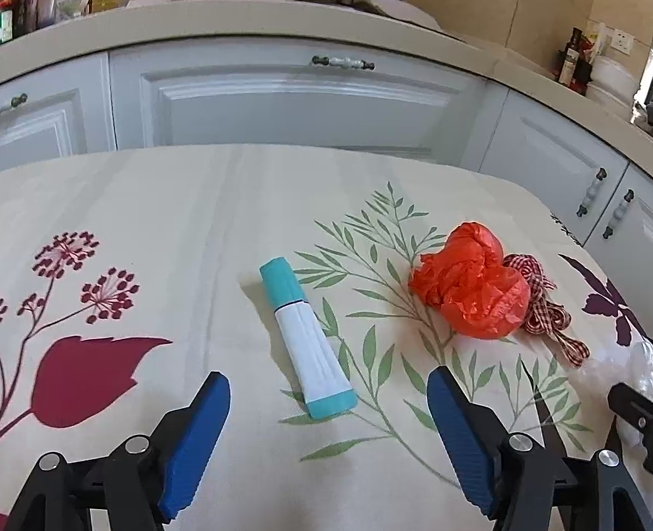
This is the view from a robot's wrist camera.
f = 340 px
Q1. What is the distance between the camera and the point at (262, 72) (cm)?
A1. 48.5 centimetres

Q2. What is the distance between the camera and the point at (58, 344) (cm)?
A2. 13.5 centimetres

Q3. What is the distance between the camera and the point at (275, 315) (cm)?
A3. 16.8 centimetres

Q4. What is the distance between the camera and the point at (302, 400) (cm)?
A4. 14.1 centimetres

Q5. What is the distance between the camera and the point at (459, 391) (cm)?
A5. 9.5 centimetres

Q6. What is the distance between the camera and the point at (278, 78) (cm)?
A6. 50.4 centimetres

